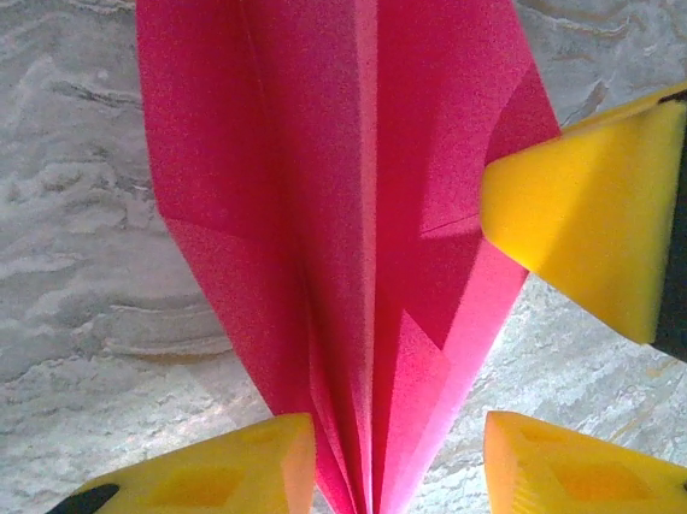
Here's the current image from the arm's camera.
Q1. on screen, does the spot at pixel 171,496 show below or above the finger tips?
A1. below

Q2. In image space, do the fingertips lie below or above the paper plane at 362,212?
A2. below

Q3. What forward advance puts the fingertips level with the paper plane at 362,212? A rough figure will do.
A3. approximately 0.02 meters

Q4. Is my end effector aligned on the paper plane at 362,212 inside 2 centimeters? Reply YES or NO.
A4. NO

